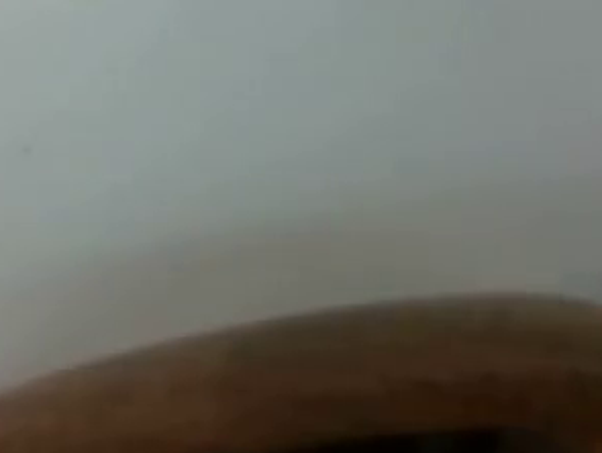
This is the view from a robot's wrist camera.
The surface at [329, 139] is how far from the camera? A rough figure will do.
around 0.13 metres

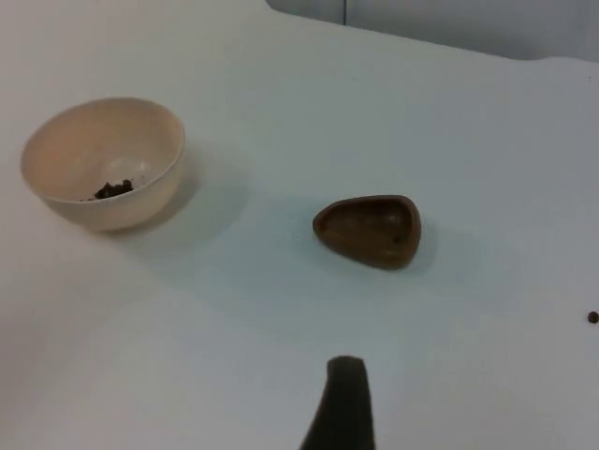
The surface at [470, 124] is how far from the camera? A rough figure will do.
around 0.62 metres

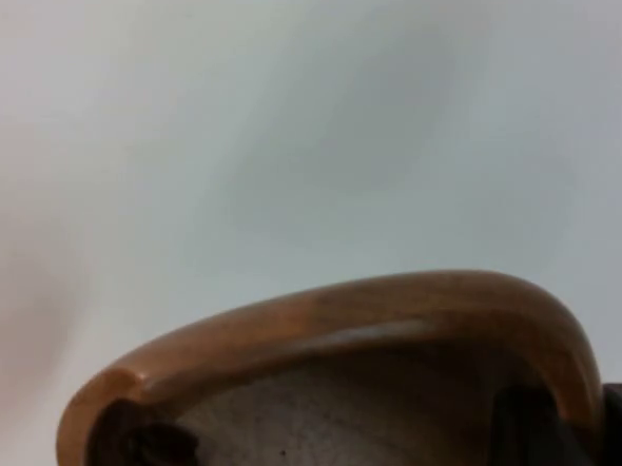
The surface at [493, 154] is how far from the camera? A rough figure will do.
around 0.35 metres

